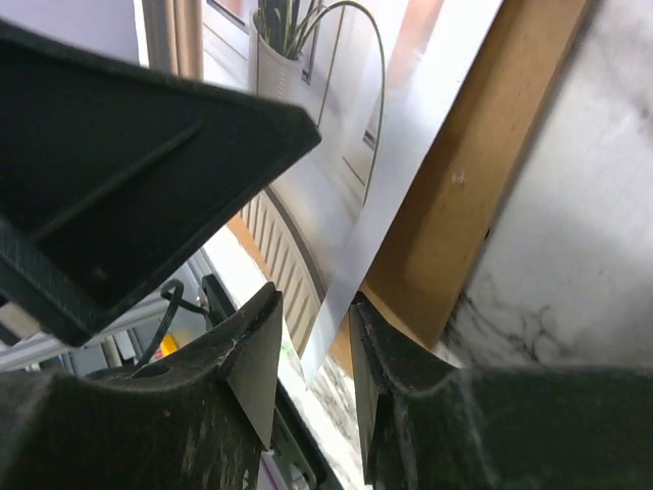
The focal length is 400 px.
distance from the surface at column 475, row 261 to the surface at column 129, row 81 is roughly 0.103 m
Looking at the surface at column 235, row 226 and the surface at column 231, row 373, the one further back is the surface at column 235, row 226.
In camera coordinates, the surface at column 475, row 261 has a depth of 0.117 m.
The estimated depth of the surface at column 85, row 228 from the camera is 0.092 m.
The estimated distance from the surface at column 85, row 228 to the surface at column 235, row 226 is 0.179 m.
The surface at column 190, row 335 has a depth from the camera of 0.512 m.
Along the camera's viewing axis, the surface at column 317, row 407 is 0.254 m out.
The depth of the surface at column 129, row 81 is 0.093 m.
